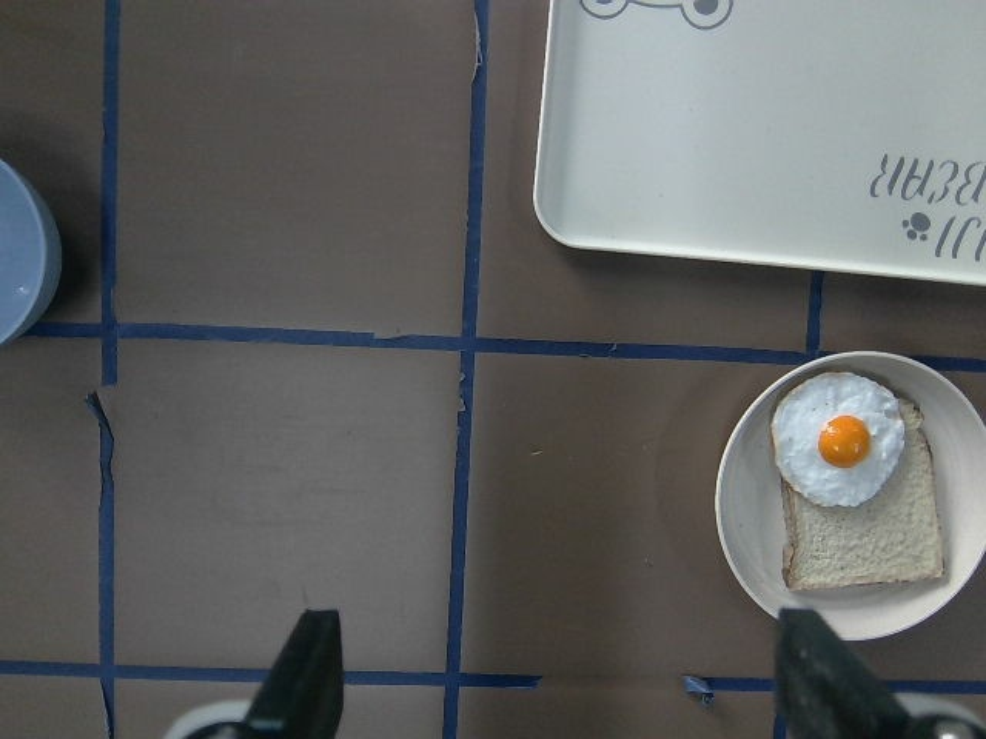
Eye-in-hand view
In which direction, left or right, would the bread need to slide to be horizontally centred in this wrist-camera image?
left
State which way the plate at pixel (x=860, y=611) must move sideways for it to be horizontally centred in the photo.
left
